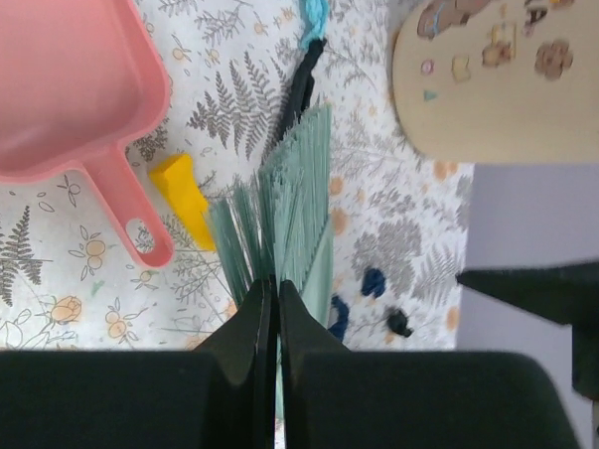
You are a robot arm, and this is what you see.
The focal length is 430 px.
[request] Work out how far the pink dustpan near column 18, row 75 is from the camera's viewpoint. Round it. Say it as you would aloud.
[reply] Ten inches
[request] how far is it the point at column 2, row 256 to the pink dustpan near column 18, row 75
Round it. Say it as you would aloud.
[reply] Four inches
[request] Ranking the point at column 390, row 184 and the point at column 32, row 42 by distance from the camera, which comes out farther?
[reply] The point at column 390, row 184
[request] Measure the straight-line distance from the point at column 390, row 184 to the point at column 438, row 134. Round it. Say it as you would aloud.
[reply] Three inches
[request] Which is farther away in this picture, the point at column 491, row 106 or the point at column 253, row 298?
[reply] The point at column 491, row 106
